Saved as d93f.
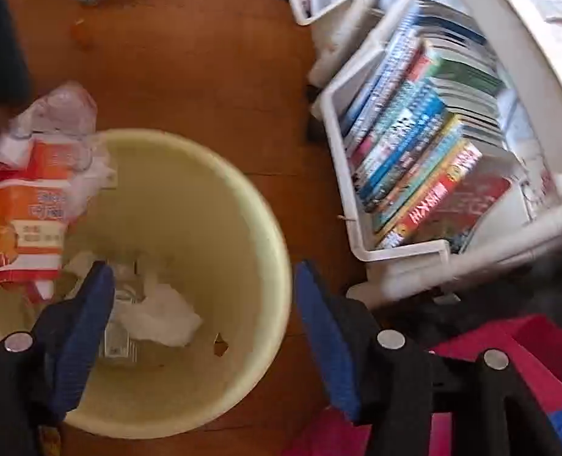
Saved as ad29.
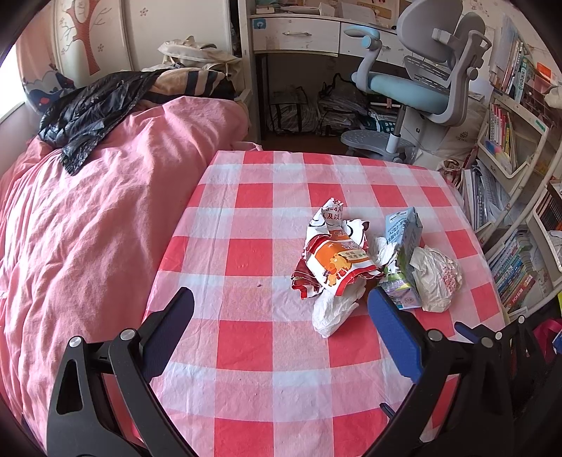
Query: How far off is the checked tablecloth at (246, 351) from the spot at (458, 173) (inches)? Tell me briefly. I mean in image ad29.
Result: About 40.7 inches apart.
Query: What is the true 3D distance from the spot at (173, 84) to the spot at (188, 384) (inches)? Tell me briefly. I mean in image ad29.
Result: Roughly 27.2 inches in a straight line.
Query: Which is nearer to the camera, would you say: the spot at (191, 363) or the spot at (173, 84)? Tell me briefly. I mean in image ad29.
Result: The spot at (191, 363).
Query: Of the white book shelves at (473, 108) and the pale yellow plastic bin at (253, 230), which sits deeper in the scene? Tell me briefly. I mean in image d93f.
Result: The farther one is the white book shelves.
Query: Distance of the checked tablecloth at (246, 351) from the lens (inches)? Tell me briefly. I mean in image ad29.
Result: About 7.4 inches from the camera.
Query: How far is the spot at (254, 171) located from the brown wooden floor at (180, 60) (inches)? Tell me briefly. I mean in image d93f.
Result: I get 9.3 inches.
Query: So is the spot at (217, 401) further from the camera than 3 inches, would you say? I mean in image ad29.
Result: Yep.
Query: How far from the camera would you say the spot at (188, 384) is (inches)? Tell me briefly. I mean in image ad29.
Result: Roughly 6.3 inches from the viewpoint.
